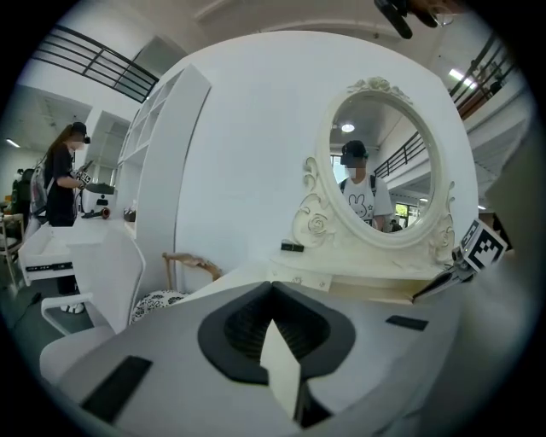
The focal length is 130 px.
Operator: Relative to the camera, is the point at (x=220, y=177) nearer than the point at (x=275, y=131)? Write 1 for yes and 0 for no.
Robot: 0
Operator: please estimate depth for the point at (x=276, y=132)
Robot: 0.476 metres
Operator: Between the point at (x=291, y=167) and the point at (x=244, y=120), which is further from where the shot was taken?
Robot: The point at (x=244, y=120)
Operator: Tell me the distance from the camera to the point at (x=236, y=241).
Robot: 0.535 metres
Operator: If you stretched a string from the point at (x=291, y=167) straight to the point at (x=276, y=132), how long would it be?
Robot: 0.179 metres
